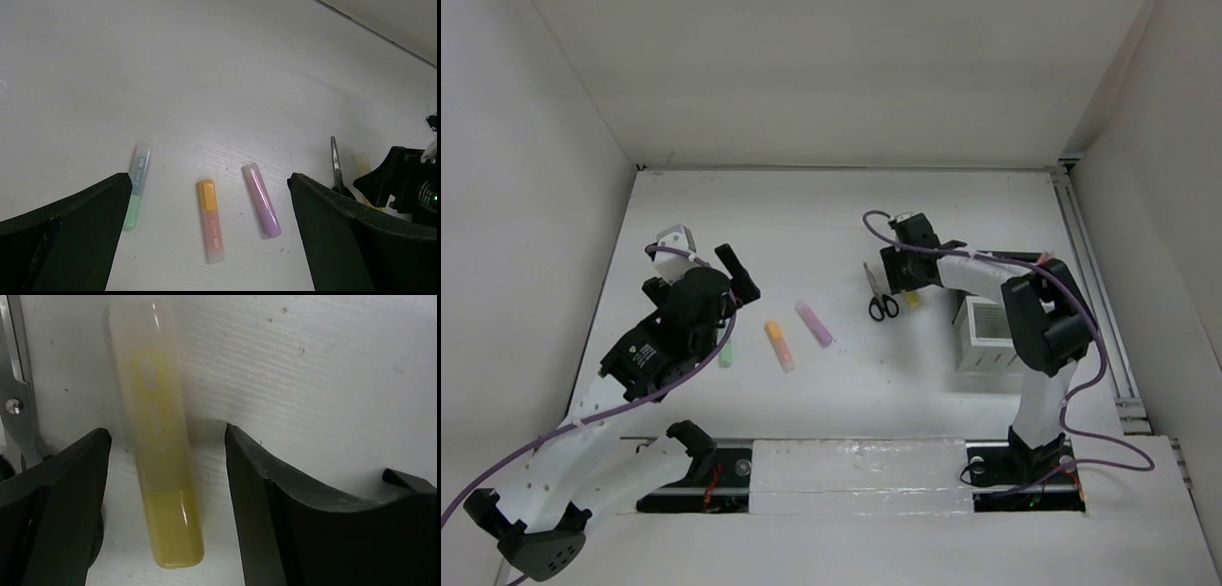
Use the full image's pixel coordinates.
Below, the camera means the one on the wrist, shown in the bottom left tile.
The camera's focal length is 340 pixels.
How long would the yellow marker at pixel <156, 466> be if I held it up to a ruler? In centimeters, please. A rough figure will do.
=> 12
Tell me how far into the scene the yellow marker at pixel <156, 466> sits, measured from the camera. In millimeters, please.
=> 140
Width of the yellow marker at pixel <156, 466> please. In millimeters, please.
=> 23
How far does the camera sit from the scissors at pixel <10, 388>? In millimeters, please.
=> 141
